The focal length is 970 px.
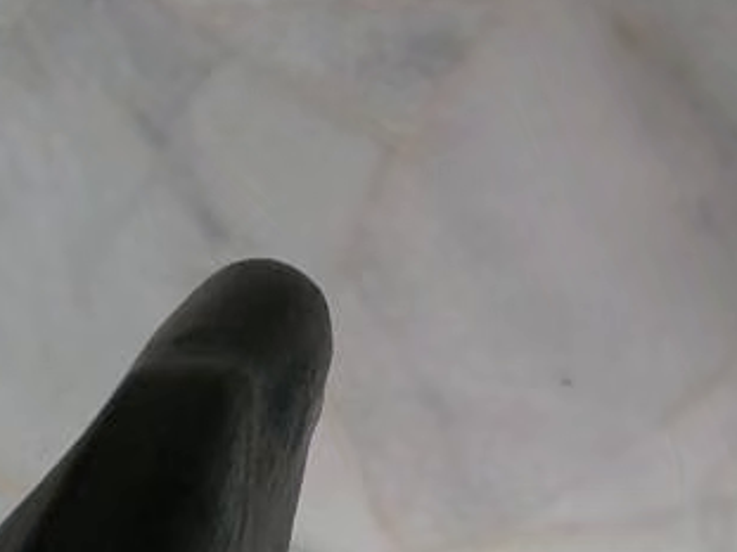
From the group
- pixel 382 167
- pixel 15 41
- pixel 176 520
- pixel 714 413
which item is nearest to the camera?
pixel 176 520

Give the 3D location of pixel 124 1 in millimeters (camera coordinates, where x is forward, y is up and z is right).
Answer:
(728, 197, -172)

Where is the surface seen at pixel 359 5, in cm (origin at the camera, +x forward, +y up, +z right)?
(67.0, 18.5, -0.6)

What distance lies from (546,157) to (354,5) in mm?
170

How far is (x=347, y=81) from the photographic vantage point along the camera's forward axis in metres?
0.674

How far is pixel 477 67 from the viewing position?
645 millimetres

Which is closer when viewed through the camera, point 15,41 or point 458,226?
point 458,226

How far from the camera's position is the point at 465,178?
2.131 feet

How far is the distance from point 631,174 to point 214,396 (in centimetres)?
57.4

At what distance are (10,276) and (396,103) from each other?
32.1 cm

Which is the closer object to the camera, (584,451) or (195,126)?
(584,451)

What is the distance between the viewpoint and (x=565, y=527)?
2.079 ft

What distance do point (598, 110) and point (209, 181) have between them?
27.7 cm

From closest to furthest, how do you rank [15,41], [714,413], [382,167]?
[714,413] < [382,167] < [15,41]

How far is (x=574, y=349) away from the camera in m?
0.629

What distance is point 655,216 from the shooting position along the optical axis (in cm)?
61.1

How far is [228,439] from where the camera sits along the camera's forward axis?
2.88 inches

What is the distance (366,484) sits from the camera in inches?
26.65

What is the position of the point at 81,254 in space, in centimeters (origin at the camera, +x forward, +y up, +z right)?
(74.4, 1.6, -20.5)

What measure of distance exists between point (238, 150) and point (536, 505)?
1.053 ft

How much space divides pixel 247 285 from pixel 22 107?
2.334 ft

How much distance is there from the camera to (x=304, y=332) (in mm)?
98

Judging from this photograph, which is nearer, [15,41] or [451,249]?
[451,249]
